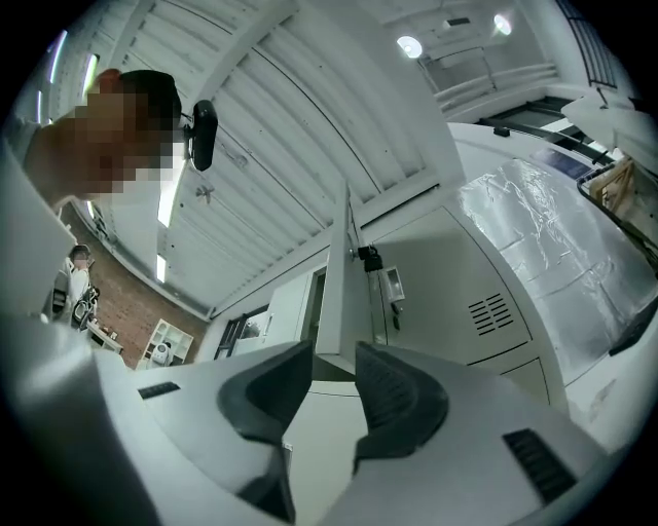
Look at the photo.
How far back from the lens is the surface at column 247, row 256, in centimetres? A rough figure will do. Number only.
225
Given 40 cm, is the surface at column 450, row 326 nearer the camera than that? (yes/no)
yes
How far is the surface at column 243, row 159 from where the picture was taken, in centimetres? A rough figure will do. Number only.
125
